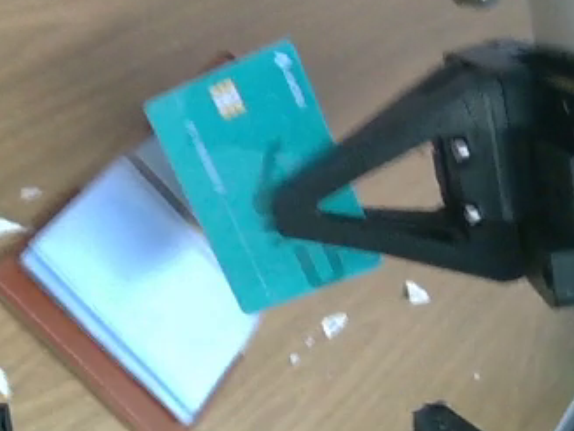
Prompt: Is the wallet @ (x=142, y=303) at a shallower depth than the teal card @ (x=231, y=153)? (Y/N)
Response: N.

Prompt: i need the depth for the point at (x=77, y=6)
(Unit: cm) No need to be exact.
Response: 32 centimetres.

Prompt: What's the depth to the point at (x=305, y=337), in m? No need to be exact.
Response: 0.34 metres.

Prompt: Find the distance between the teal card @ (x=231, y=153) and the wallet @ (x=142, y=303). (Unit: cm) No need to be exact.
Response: 8 centimetres.

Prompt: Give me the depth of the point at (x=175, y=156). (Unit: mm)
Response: 230 millimetres.

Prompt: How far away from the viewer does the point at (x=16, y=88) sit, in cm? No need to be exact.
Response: 28 centimetres.

